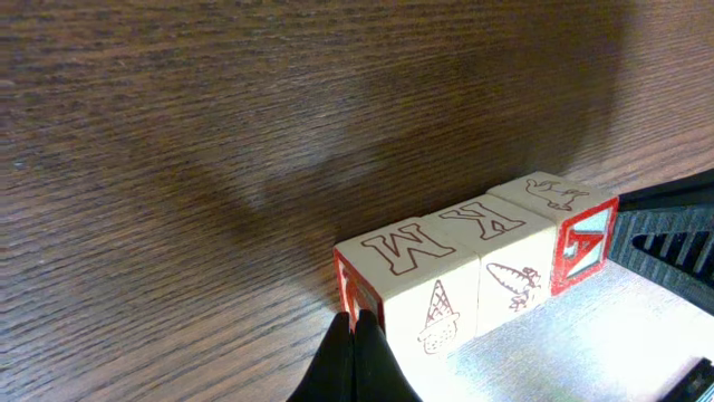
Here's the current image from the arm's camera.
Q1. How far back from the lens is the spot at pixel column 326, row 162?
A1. 10.0 centimetres

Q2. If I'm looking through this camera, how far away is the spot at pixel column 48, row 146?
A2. 6.9 centimetres

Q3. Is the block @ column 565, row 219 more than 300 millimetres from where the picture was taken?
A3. No

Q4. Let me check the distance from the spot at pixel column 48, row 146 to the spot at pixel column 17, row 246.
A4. 2.1 centimetres

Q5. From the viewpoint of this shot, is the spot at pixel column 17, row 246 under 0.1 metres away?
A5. Yes

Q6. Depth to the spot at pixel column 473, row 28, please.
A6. 11.0 centimetres

